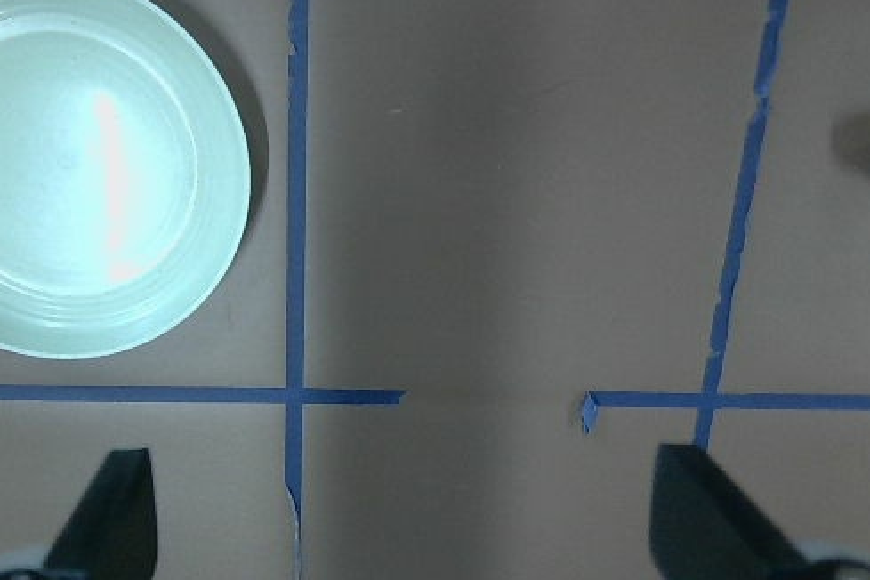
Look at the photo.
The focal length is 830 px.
From the hand's current position, the pale green plate at (x=48, y=153) is to the left.
For the fingertips to be even with the pale green plate at (x=48, y=153), the arm must advance 28.1 cm.
